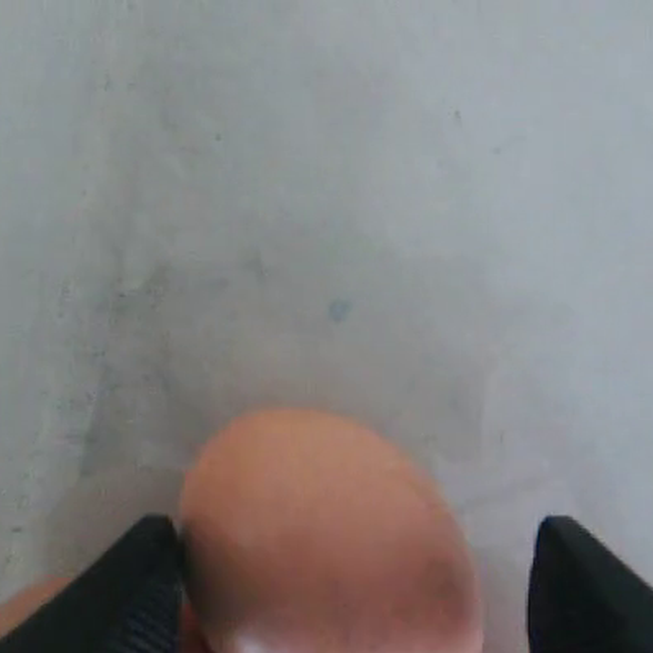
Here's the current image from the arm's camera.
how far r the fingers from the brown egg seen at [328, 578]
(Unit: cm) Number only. 1.1
